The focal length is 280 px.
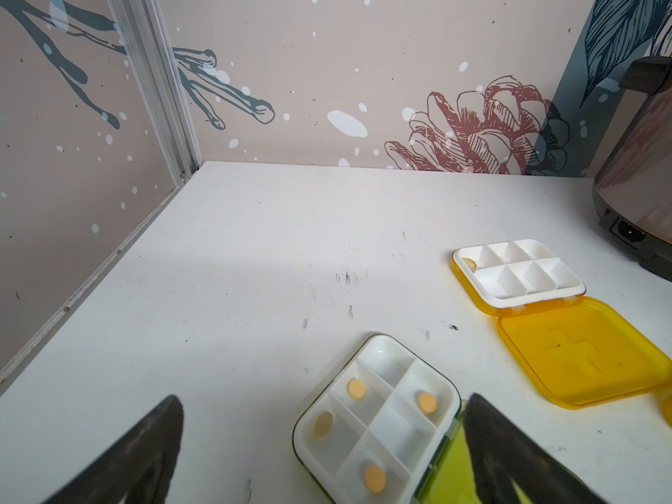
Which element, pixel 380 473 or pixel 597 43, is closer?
pixel 380 473

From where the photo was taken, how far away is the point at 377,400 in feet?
0.611

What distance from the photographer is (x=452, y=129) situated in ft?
1.404

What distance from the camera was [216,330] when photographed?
22.5 cm

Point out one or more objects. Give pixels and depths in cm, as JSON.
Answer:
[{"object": "loose tablets", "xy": [357, 389], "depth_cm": 18.9}, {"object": "lime-lidded pillbox", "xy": [376, 427], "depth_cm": 17.3}]

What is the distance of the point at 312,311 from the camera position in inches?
9.52

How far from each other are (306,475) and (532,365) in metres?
0.170

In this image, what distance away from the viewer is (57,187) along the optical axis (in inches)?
10.96

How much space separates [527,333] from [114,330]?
33.0 centimetres

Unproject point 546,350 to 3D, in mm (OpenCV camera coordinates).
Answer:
(156, 69, 221)

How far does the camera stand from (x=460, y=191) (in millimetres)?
386

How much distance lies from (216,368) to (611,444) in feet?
0.839

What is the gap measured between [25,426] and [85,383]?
0.034 metres

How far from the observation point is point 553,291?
9.65 inches

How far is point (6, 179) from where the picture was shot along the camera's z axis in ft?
0.771

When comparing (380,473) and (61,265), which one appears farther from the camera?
(61,265)

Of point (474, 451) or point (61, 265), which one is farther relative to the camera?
point (61, 265)

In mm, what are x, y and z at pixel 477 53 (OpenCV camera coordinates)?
(182, -240, 371)
